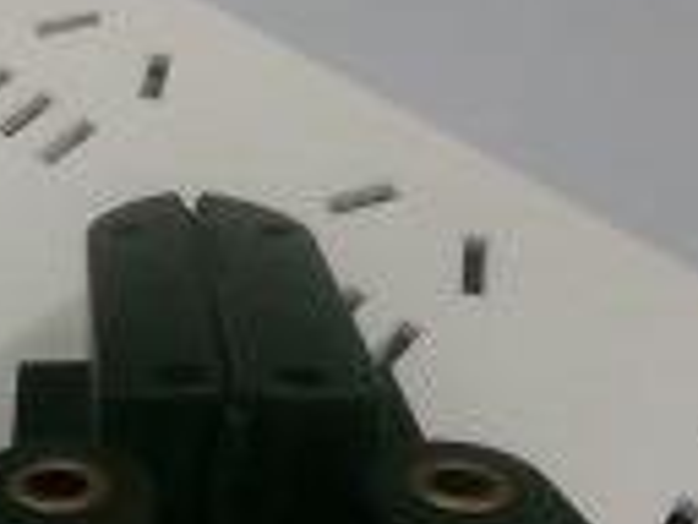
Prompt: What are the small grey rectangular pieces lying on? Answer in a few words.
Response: A whitish flat surface

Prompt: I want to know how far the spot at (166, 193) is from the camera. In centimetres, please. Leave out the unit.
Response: 12.7

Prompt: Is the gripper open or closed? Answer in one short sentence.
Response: The gripper is closed.

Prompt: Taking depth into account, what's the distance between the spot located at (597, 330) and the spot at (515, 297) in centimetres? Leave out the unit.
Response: 0.8

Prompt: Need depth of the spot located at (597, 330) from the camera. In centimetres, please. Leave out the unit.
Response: 12.4

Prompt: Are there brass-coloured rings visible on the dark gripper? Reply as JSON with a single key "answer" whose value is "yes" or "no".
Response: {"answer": "yes"}

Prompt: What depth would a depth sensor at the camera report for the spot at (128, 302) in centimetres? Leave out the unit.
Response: 9.2

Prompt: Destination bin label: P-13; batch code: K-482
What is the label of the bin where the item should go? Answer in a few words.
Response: P-13

